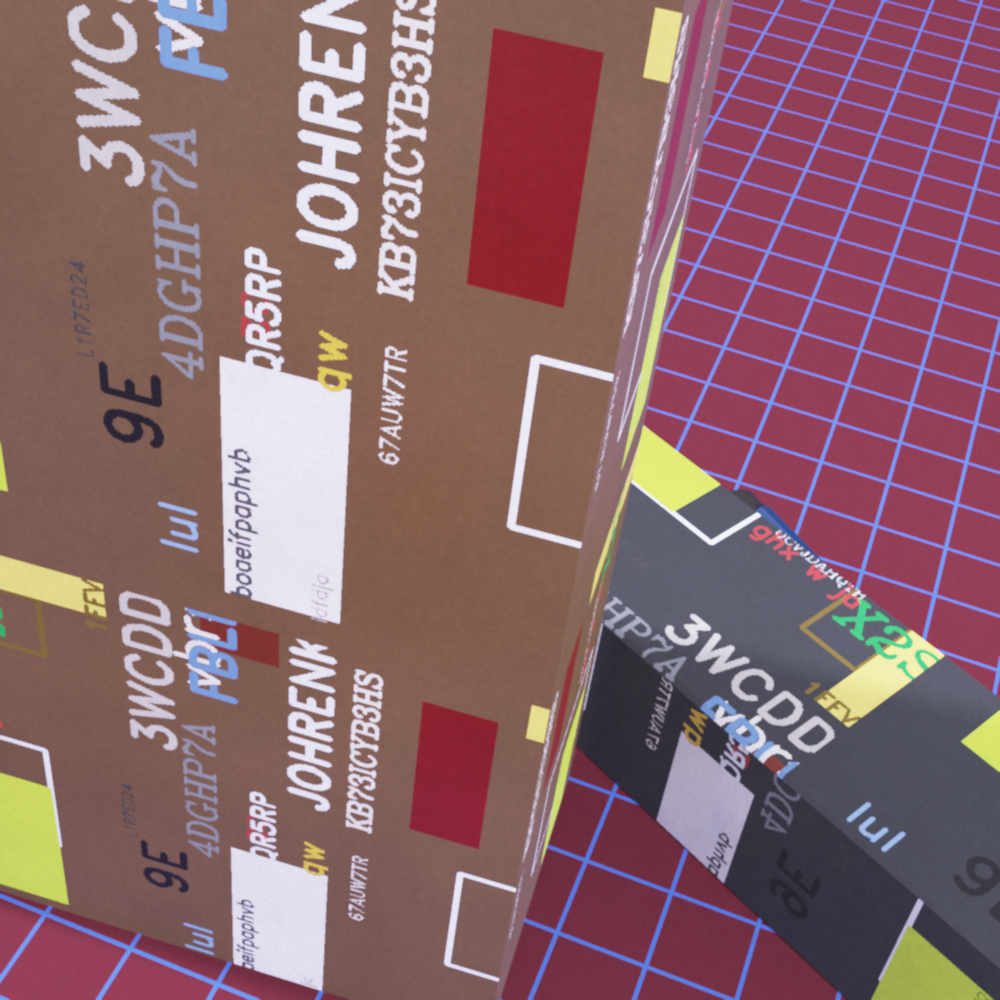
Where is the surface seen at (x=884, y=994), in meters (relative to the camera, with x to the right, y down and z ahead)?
(0.063, 0.081, 0.263)

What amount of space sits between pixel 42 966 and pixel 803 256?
27.7 centimetres

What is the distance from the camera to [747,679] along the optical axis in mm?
275

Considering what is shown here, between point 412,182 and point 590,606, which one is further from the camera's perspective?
point 590,606

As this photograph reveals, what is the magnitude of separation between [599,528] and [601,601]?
1.97 inches

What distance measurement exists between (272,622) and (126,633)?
2.3cm

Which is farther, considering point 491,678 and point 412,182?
point 491,678

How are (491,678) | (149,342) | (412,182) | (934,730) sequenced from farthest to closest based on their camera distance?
1. (934,730)
2. (491,678)
3. (149,342)
4. (412,182)

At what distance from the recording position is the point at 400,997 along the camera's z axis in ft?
0.843

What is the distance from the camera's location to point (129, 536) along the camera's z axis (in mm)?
202

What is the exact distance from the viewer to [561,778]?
27.4cm

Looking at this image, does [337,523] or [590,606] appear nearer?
[337,523]

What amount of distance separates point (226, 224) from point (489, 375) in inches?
1.24

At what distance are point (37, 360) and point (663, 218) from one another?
7.4cm

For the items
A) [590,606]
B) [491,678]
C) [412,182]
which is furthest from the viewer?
[590,606]

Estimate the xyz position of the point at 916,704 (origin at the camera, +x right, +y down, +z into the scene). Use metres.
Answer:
(0.071, 0.035, 0.274)

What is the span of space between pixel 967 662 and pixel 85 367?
0.213 m

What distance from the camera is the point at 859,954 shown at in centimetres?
26.4

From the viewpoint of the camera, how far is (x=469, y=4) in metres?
0.143

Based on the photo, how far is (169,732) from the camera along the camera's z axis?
227 mm

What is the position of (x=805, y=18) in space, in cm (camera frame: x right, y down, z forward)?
(10.5, -16.5, 54.8)

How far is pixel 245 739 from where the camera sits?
22.3 cm

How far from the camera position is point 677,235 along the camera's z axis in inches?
8.10
